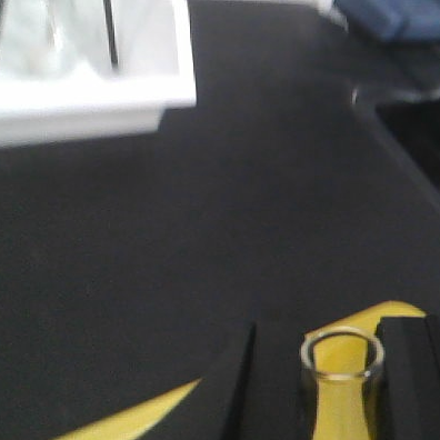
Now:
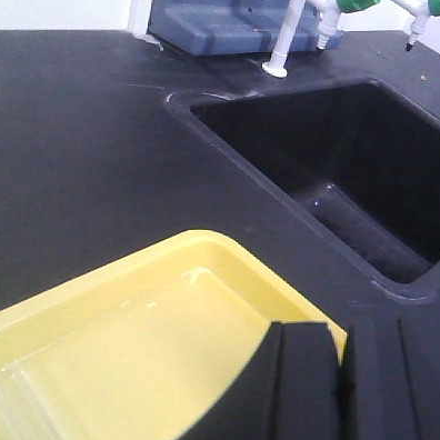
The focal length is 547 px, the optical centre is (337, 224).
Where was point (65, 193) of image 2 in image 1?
[254, 225]
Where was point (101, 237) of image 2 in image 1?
[291, 290]
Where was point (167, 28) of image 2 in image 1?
[358, 5]
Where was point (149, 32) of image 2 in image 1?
[335, 6]
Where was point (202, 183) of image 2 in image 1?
[390, 220]
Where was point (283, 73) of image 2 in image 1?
out of view
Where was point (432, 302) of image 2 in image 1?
out of view
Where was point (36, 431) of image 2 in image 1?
out of view
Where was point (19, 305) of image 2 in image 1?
hidden
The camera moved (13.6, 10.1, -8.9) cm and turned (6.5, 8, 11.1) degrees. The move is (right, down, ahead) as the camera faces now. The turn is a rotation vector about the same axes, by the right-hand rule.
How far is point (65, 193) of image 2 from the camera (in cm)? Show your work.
Same point in image 1: (254, 225)
Lens distortion: small
Without the rotation = (254, 225) rotated by (-6.5, -8, -11.1) degrees = (181, 312)
Parallax in y = 312 - 193 = 119 px
Pixels from centre = 312 - 224 = 88 px
Depth = (focal length * move down - pixels from centre * move ahead) / parallax = (547 * 10.1 - 88 * (-8.9)) / 119 = (5524.7 - (-783.2)) / 119 = 6307.9 / 119 = 53.0 cm
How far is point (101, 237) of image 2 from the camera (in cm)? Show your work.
Same point in image 1: (291, 290)
Lens distortion: small
Without the rotation = (291, 290) rotated by (-6.5, -8, -11.1) degrees = (232, 371)
Parallax in y = 371 - 237 = 134 px
Pixels from centre = 371 - 224 = 147 px
Depth = (focal length * move down - pixels from centre * move ahead) / parallax = (547 * 10.1 - 147 * (-8.9)) / 134 = (5524.7 - (-1308.3)) / 134 = 6833 / 134 = 51.0 cm
